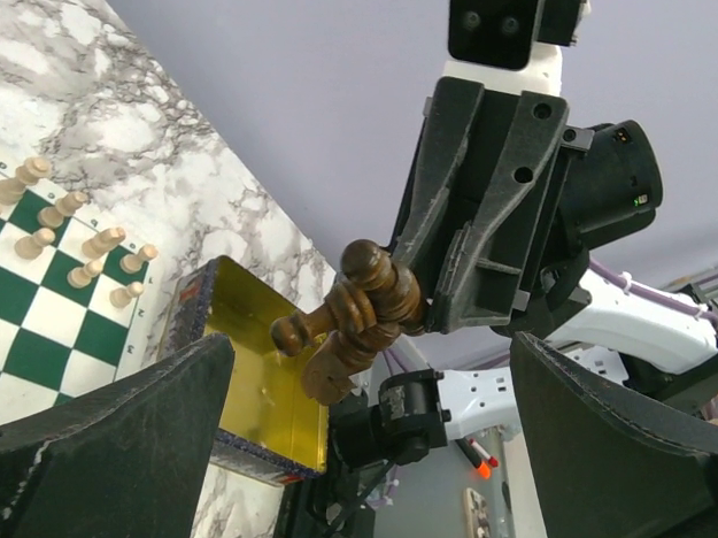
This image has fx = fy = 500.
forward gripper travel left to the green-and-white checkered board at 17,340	10.4 cm
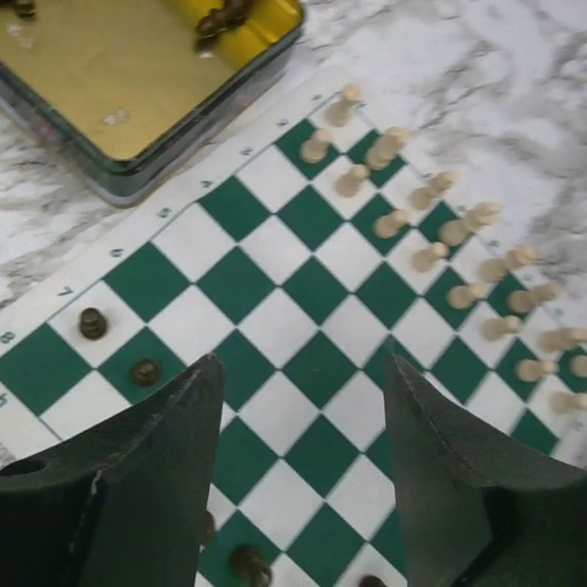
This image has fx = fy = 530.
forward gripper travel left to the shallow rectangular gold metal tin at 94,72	24.6 cm
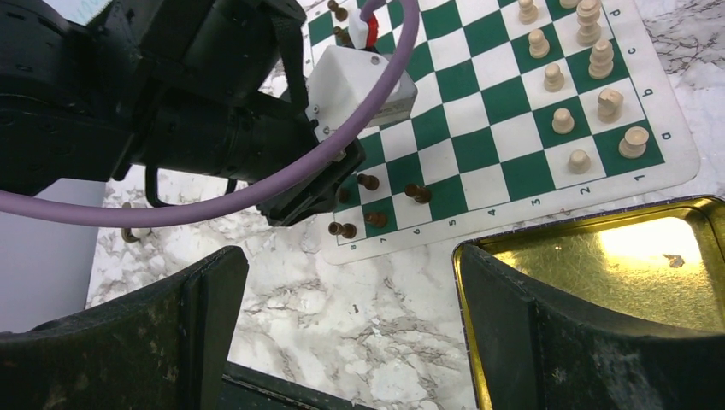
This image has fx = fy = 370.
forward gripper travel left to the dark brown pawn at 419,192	15.1 cm
